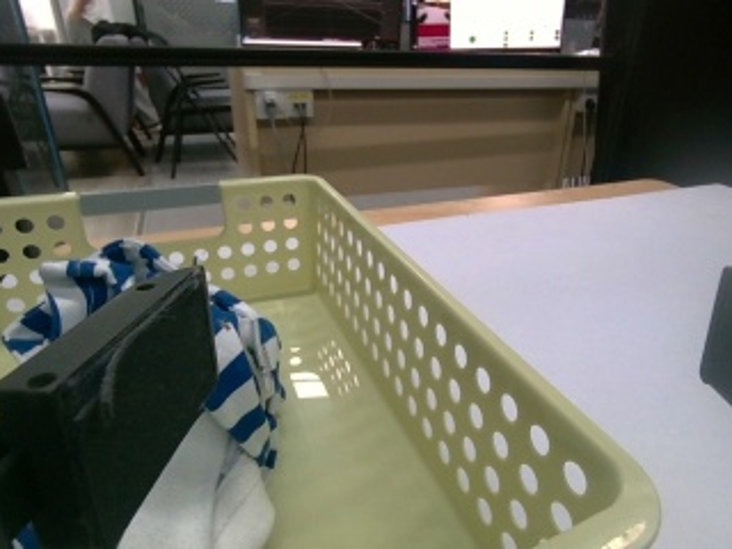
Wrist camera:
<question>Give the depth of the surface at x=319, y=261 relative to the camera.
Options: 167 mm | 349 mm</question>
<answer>349 mm</answer>
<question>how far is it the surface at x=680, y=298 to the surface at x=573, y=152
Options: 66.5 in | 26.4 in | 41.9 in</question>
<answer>66.5 in</answer>
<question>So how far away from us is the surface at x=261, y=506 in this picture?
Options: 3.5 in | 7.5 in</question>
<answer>7.5 in</answer>
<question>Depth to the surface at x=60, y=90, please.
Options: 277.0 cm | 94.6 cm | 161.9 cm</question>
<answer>277.0 cm</answer>
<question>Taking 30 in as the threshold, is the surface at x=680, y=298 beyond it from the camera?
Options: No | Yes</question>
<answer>No</answer>
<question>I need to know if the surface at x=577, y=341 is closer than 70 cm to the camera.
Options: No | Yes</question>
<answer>Yes</answer>
